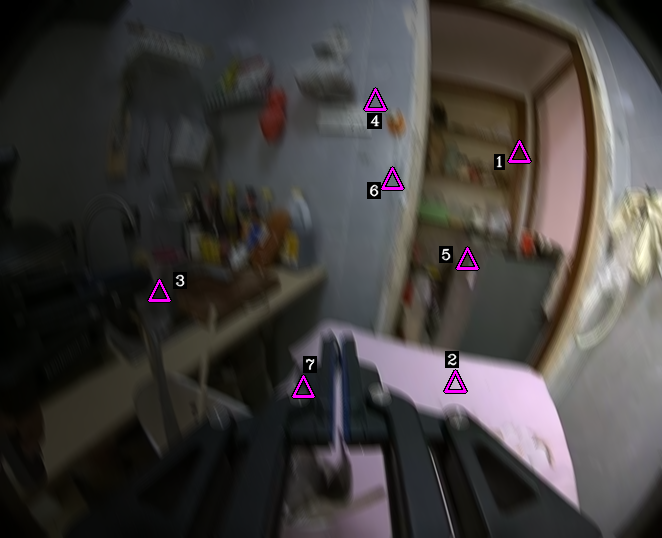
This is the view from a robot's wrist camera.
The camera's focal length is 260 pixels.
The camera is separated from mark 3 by 156 mm.
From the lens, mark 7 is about 88 mm away.
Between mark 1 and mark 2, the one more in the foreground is mark 2.
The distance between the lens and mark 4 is 631 mm.
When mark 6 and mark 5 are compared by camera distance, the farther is mark 5.
